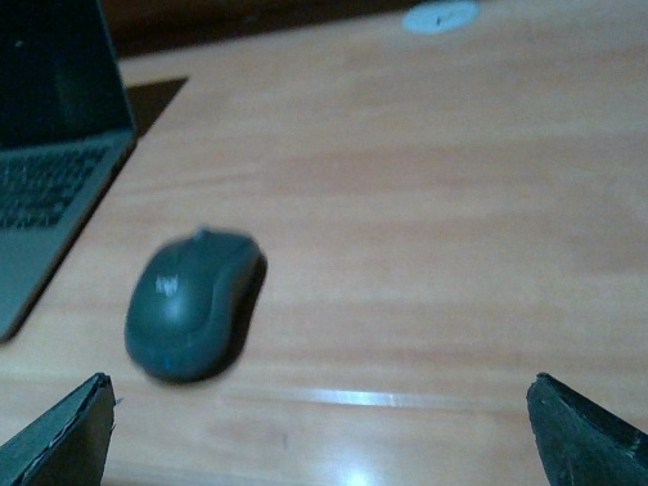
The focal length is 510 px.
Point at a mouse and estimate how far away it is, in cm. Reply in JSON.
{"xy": [190, 304], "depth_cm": 23.7}
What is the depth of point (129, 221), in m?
0.359
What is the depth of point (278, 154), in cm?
37.6
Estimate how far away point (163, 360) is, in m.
0.235
